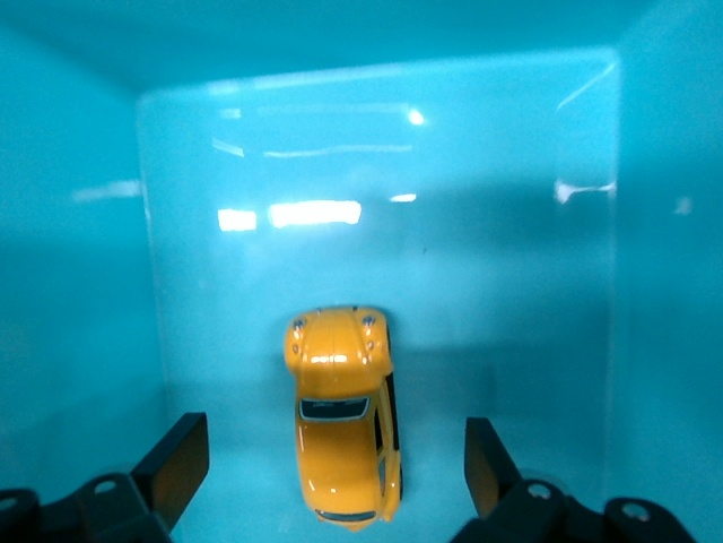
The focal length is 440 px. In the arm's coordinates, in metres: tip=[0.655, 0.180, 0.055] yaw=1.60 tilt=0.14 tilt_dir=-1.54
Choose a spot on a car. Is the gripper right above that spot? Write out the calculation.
Car: pixel (337, 355)
Where the gripper would land: (346, 422)
Gap right in the image ≈ -0.005 m
Gap up in the image ≈ 0.025 m
Image right, in the arm's axes = (cos(yaw), sin(yaw)) = (cos(1.60), sin(1.60)) = (-0.029, 1.000)
Image up, in the arm's axes = (-sin(yaw), cos(yaw)) = (-1.000, -0.029)
Move = gap right × image right + gap up × image up = -0.005 × (-0.029, 1.000) + 0.025 × (-1.000, -0.029) = (-0.025, -0.006) m
Goal = tip + move = (0.655, 0.180) + (-0.025, -0.006) = (0.630, 0.174) m
Length of the move = √((-0.025)² + (-0.006)²) = 0.026 m
Lined up (within 0.02 m)? 0.026 ≥ 0.02, so no
